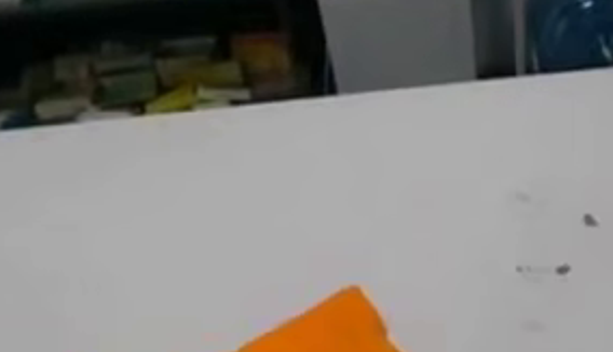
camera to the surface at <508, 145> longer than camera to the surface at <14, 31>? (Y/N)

N

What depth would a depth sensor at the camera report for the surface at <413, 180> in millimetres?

338 millimeters

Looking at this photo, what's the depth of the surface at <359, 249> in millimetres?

308 millimeters

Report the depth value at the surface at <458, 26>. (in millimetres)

1411 millimeters

